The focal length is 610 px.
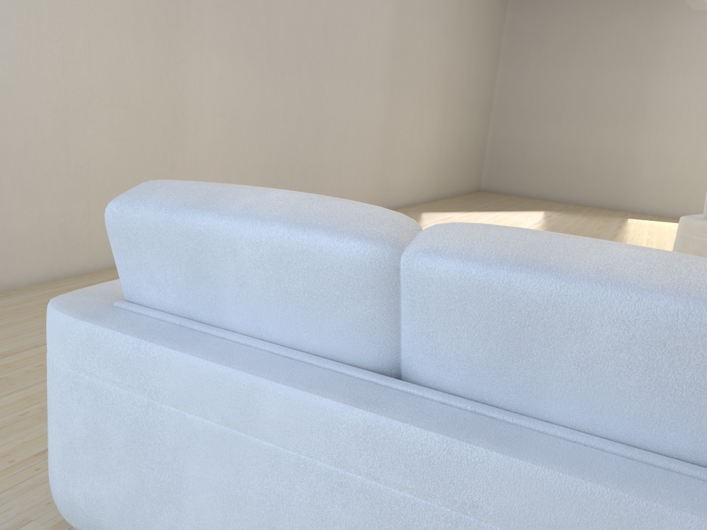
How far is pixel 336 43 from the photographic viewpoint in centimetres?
556

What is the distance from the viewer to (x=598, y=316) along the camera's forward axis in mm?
833

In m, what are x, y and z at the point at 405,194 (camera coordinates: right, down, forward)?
(0.67, -0.90, 7.87)

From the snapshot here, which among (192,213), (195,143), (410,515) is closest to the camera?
(410,515)

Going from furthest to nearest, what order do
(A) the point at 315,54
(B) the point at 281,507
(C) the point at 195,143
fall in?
(A) the point at 315,54 > (C) the point at 195,143 > (B) the point at 281,507

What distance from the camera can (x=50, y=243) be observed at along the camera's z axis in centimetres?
326

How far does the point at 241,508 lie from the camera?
3.54ft

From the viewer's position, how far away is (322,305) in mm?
1059

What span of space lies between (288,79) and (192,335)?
4.16 meters

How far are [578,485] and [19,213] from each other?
3046 millimetres

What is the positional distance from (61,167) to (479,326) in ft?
9.67

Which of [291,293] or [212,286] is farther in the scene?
[212,286]

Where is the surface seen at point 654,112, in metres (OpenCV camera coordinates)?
(4.84, -2.44, 9.83)

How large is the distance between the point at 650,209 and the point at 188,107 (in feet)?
28.0

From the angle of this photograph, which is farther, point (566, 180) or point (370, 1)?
point (566, 180)

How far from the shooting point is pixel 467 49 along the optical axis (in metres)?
9.02

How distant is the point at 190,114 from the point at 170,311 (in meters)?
3.06

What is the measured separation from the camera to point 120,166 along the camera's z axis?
359cm

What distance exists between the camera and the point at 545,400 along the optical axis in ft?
3.07

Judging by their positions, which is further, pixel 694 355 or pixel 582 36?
pixel 582 36

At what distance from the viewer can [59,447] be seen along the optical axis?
1.29 meters

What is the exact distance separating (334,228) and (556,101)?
10432mm

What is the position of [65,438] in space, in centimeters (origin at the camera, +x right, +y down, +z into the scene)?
(-60, 36, 127)
